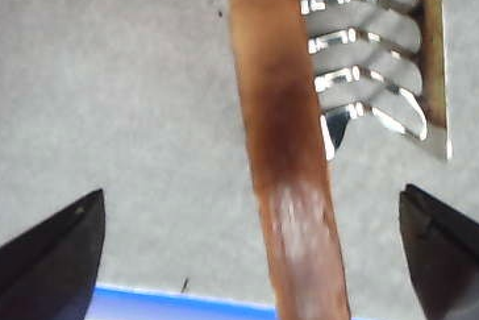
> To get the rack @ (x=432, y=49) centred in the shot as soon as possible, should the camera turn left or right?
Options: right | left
right
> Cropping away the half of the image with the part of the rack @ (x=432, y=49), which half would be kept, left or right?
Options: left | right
left
